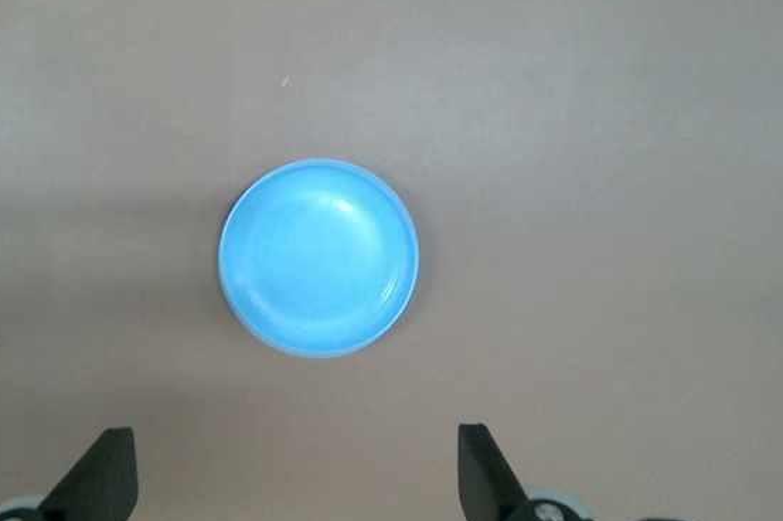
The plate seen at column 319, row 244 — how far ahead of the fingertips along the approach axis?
0.393 meters
